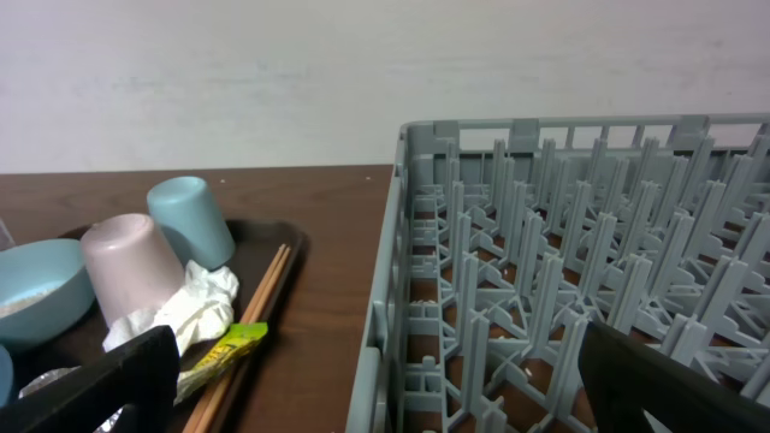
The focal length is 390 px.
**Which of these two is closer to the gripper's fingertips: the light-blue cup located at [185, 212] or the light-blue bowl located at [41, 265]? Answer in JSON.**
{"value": "light-blue cup"}

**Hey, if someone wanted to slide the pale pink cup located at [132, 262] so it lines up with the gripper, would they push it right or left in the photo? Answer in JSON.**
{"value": "right"}

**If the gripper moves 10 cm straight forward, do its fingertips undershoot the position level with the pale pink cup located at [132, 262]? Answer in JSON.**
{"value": true}

